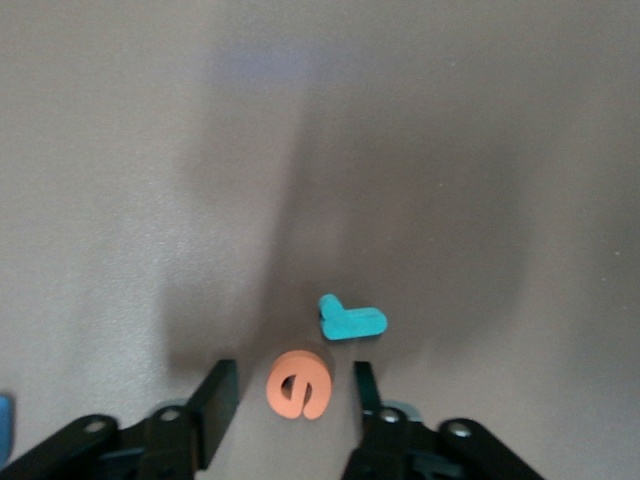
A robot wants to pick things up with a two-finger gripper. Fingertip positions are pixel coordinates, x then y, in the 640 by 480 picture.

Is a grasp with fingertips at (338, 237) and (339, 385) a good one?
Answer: No

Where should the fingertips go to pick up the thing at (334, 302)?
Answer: [[350, 265], [353, 357]]

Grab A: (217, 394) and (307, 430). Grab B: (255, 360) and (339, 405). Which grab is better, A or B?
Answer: B

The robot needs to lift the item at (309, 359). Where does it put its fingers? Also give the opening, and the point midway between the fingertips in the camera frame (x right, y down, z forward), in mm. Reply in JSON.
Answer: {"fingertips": [[241, 388], [356, 372]], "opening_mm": 47, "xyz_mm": [-9, 56, 156]}

